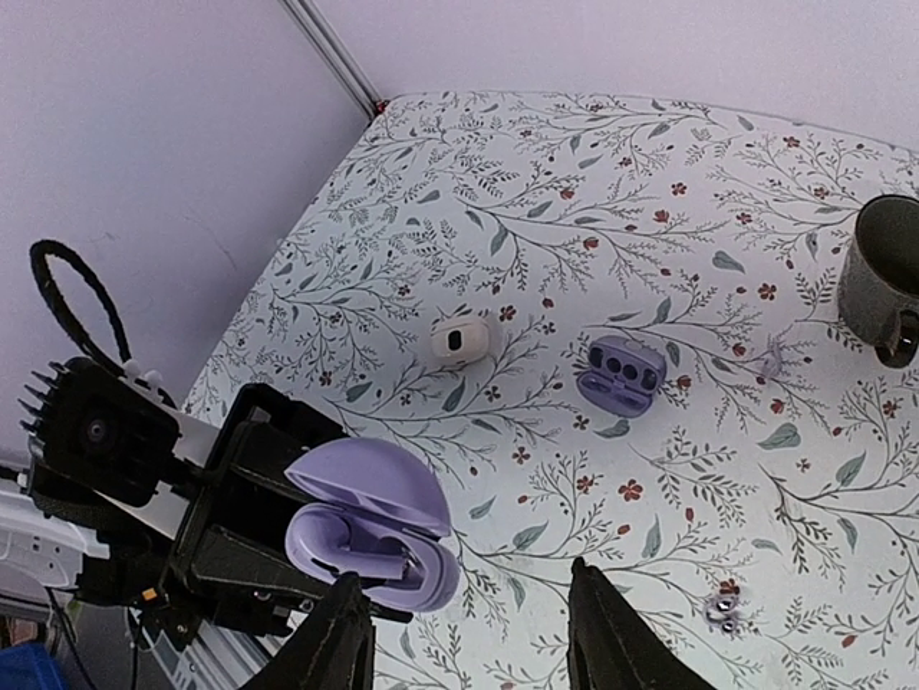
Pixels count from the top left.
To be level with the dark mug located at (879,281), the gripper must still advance 6.6 inches.
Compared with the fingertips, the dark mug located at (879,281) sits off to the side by 10.7 inches to the right.
